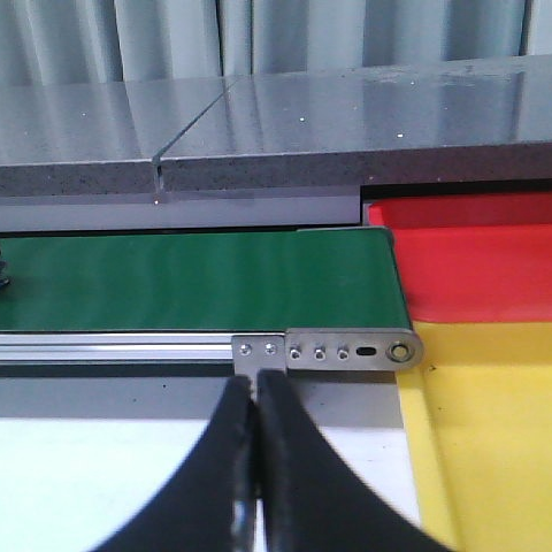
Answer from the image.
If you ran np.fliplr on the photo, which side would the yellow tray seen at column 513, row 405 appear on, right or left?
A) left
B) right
A
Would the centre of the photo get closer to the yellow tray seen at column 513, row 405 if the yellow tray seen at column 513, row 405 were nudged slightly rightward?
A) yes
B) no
B
